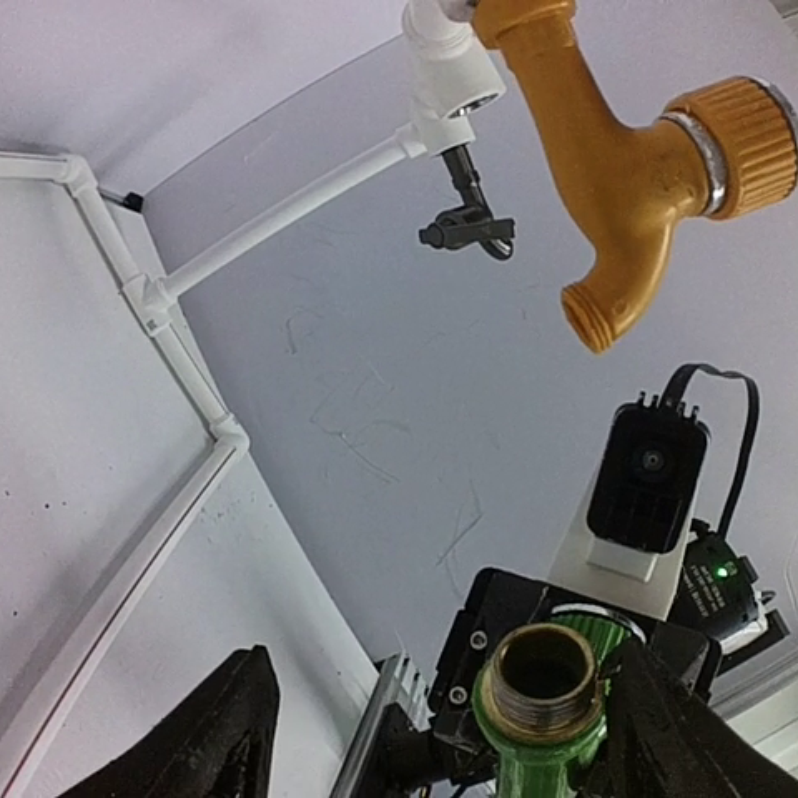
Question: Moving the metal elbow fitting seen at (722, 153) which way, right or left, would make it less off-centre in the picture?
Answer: Left.

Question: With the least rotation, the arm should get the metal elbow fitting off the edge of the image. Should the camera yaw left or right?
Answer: Left.

